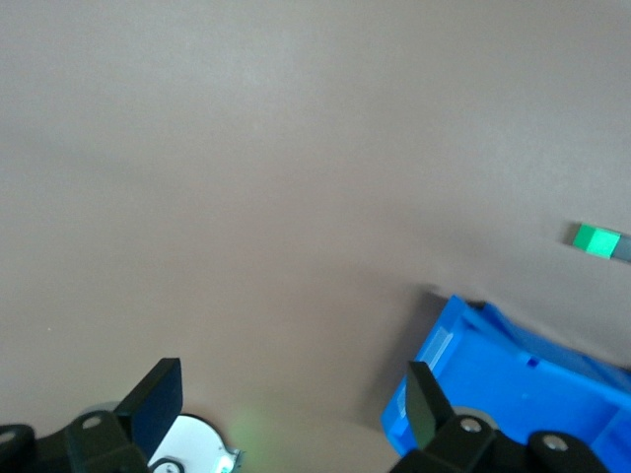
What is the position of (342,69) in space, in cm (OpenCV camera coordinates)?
(3.3, -23.4, 52.1)

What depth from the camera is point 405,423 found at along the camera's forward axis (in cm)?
57.6

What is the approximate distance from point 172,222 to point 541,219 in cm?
55.4

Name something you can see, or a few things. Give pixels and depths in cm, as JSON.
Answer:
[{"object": "green cube", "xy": [597, 239], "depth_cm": 53.5}]

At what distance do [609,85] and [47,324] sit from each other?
0.940m

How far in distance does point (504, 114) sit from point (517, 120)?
0.78 inches

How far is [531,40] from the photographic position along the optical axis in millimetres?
498

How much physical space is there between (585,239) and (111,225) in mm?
712

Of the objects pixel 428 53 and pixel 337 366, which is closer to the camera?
pixel 428 53

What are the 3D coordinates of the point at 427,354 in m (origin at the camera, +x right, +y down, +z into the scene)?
(0.163, 0.170, 0.570)

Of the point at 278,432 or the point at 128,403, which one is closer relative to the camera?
the point at 128,403

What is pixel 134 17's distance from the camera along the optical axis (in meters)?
0.520

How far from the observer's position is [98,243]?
2.005 ft

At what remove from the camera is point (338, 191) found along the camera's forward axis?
0.564 meters

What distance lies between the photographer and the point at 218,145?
558 mm

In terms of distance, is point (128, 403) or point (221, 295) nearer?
point (128, 403)

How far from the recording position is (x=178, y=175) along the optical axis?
0.573m

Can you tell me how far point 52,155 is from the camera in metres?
0.579
